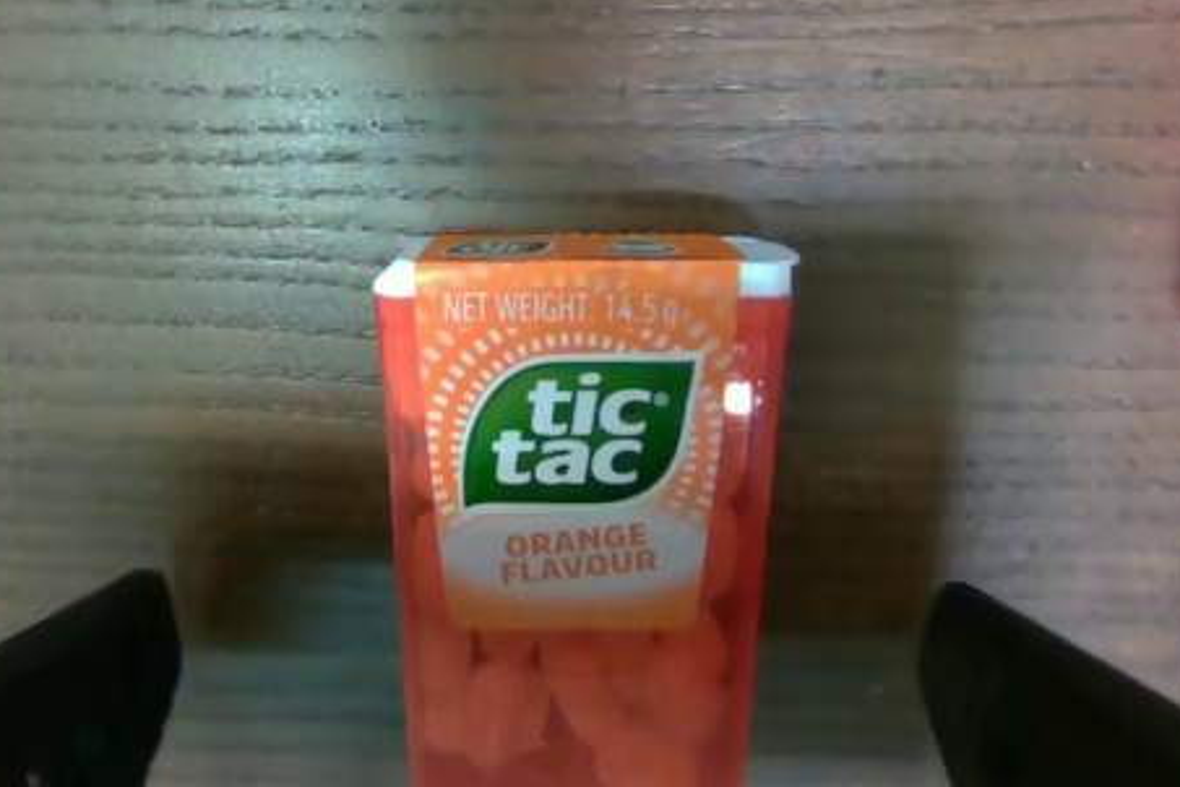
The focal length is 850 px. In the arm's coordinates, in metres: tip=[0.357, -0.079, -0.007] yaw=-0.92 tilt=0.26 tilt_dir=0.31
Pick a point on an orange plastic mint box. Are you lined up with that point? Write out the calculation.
Orange plastic mint box: at (576, 553)
Where the gripper would land: (533, 632)
Offset right in the picture ≈ 0.004 m
Offset up in the picture ≈ 0.017 m
Picture right, in the arm's axes = (cos(yaw), sin(yaw)) = (cos(-0.92), sin(-0.92)) = (0.606, -0.796)
Picture up, in the arm's axes = (-sin(yaw), cos(yaw)) = (0.796, 0.606)
Move = offset right × picture right + offset up × picture up = 0.004 × (0.606, -0.796) + 0.017 × (0.796, 0.606) = (0.016, 0.007) m
New position = tip + move = (0.357, -0.079) + (0.016, 0.007) = (0.373, -0.072) m
Distance to move = √(0.016² + 0.007²) = 0.017 m
Lined up (within 0.02 m)? 0.017 < 0.02, so yes
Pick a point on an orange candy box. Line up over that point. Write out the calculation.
Orange candy box: at (576, 475)
Where the gripper would land: (533, 632)
Offset right in the picture ≈ 0.004 m
Offset up in the picture ≈ 0.026 m
Picture right, in the arm's axes = (cos(yaw), sin(yaw)) = (cos(-0.92), sin(-0.92)) = (0.606, -0.796)
Picture up, in the arm's axes = (-sin(yaw), cos(yaw)) = (0.796, 0.606)
Move = offset right × picture right + offset up × picture up = 0.004 × (0.606, -0.796) + 0.026 × (0.796, 0.606) = (0.023, 0.013) m
New position = tip + move = (0.357, -0.079) + (0.023, 0.013) = (0.380, -0.066) m
Distance to move = √(0.023² + 0.013²) = 0.026 m
Lined up before moving (within 0.02 m)? 0.026 ≥ 0.02, so no
